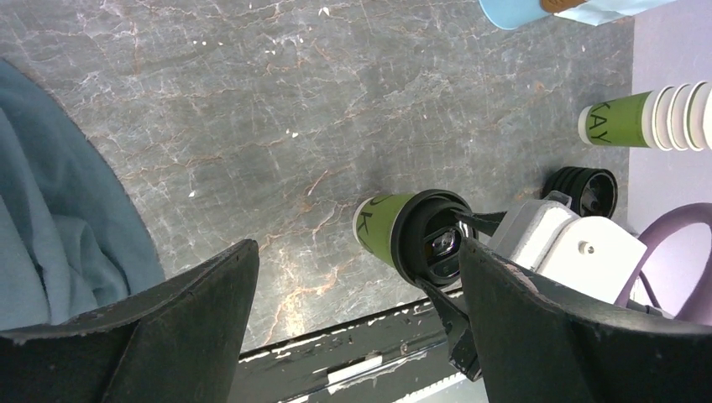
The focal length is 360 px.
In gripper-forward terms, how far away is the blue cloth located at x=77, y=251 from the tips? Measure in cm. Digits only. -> 4.6
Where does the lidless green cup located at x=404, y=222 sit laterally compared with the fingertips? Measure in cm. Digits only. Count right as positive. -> +3.8
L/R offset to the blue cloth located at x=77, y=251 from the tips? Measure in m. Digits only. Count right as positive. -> -0.185
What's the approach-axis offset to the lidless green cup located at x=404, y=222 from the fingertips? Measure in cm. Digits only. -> 10.0
